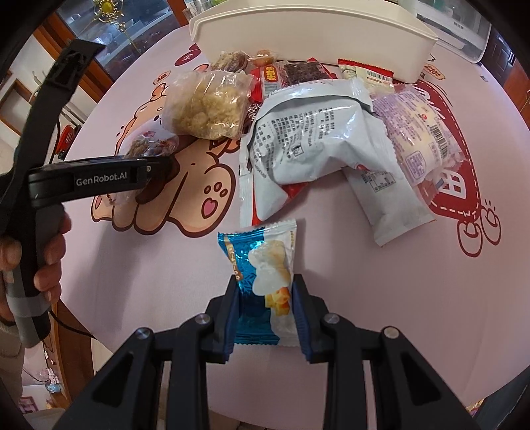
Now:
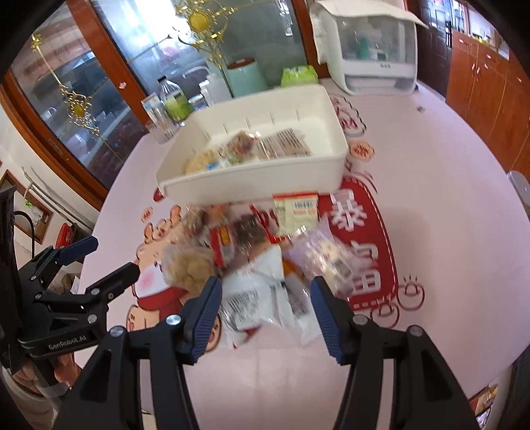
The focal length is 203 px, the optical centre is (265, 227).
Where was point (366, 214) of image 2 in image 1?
[443, 116]
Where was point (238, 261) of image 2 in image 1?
hidden
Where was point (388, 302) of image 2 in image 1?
[473, 220]
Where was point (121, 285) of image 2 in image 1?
moved
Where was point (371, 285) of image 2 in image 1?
[457, 190]
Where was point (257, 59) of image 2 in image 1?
out of view
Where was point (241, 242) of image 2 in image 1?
[293, 83]
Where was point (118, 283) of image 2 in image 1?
moved
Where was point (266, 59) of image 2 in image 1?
out of view
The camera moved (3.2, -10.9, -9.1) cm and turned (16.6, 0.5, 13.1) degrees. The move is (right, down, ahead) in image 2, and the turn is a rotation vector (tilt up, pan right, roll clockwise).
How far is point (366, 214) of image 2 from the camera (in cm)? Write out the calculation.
Same point in image 1: (443, 116)
Lens distortion: too large to triangulate
Depth: about 27.0 cm
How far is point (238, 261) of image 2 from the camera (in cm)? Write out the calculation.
Same point in image 1: hidden, so can't triangulate
Depth: about 28.6 cm
